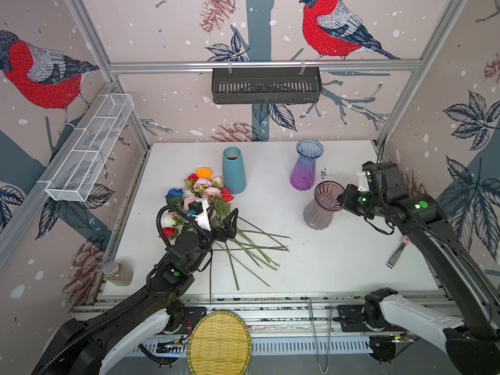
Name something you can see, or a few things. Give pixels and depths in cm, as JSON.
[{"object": "teal ceramic vase", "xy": [235, 174], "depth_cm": 93.3}]
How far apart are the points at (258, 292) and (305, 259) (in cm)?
20.0
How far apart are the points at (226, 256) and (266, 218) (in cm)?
21.3
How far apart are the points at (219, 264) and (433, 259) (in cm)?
62.7
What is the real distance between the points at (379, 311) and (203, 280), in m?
0.53
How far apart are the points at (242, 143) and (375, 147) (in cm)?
68.8
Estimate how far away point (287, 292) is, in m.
0.81
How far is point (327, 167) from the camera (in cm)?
114.4
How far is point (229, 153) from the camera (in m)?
0.94
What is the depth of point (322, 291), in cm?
81.0
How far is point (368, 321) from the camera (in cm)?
71.2
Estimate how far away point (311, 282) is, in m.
0.83
